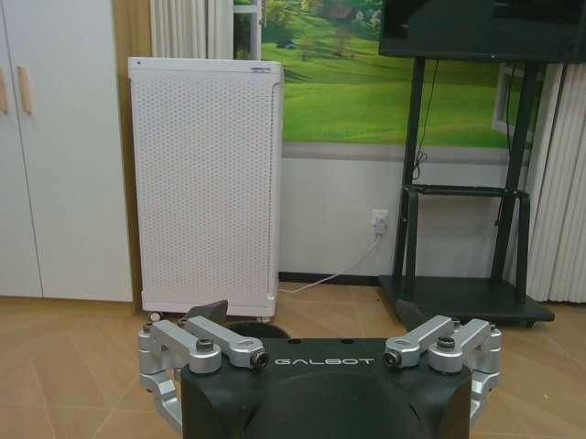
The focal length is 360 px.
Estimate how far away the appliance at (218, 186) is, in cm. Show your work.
Physical size ≈ 56.3 cm
Edges: (137, 186), (280, 187)
Size in pixels = √((280 - 137)² + (187 - 186)²) = 143 px
Distance = focal length · physical size / size in pixels = 360 · 56.3 / 143 = 141.7 cm
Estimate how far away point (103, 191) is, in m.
1.44
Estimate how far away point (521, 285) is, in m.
1.65
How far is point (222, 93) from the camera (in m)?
1.31
